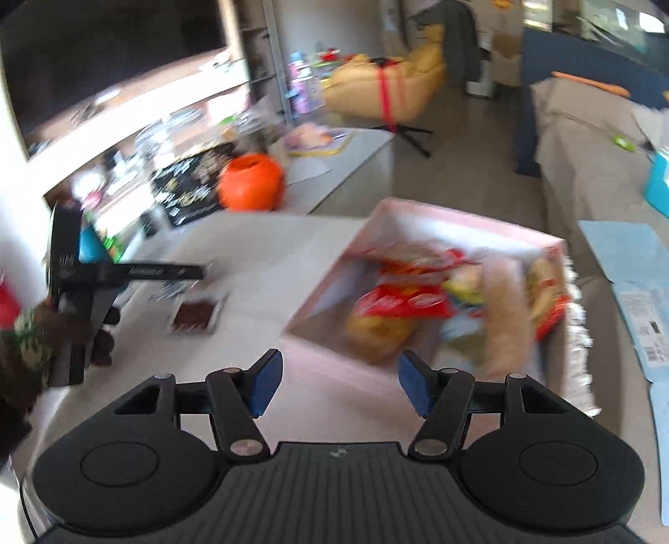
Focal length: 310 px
does the camera sit more than 0.59 m from the pink box at column 460, row 218
[a] Yes
[b] No
[b]
Range to the spot at pixel column 522, row 383?
[a] 0.079 m
[b] 0.038 m
[c] 0.163 m
[d] 0.340 m
[a]
Tell me how far into the scene the spot at pixel column 585, row 188 sits, measured from the camera.
[a] 2.815 m
[b] 1.325 m
[c] 0.294 m
[d] 0.624 m
[d]
Pick the farther one: the spot at pixel column 99, row 164 or the spot at pixel column 358, row 27.
[a] the spot at pixel column 99, row 164
[b] the spot at pixel column 358, row 27
[b]
